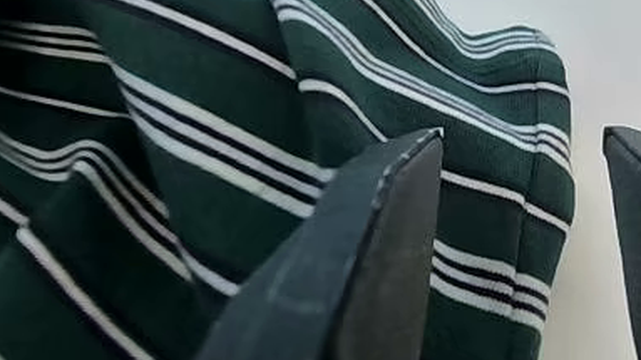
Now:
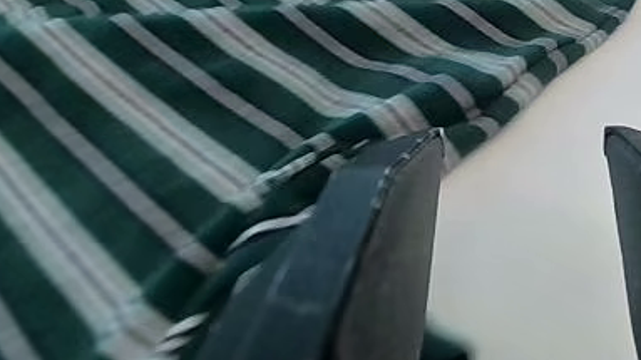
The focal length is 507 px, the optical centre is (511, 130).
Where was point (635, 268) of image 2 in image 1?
on the gripper
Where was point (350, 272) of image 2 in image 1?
on the gripper
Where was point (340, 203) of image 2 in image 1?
on the gripper
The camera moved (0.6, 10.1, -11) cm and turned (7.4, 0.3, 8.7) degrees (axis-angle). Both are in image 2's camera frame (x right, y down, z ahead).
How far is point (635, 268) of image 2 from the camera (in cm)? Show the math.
In image 1: it moves with the camera, so can't triangulate
Depth by eye ≈ 7.8 cm
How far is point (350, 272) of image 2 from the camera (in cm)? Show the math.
In image 1: it moves with the camera, so can't triangulate
Depth by eye ≈ 5.8 cm
